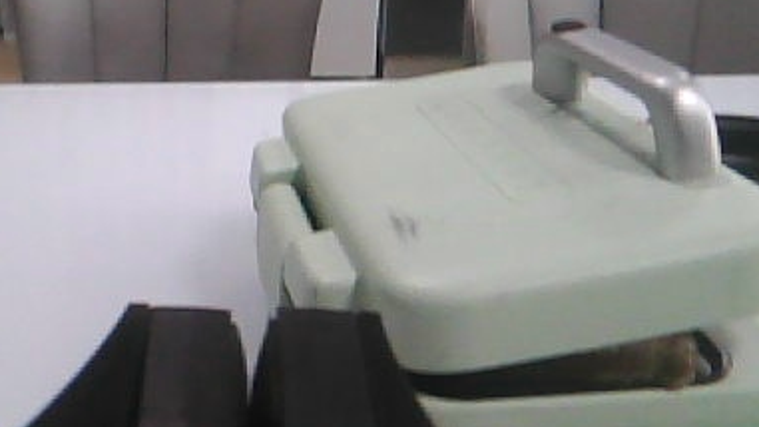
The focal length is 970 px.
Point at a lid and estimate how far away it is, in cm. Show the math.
Pixel: (512, 220)
Opposite edges: (285, 263), (717, 158)
Size in the image = √((717 − 285)² + (263 − 158)²) = 445 px
Physical size ≈ 17.9 cm
Distance = focal length × physical size / size in the image = 970 × 17.9 / 445 = 39.0 cm
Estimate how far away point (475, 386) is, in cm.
36.7
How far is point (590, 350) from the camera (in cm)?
35.4
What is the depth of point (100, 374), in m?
0.100
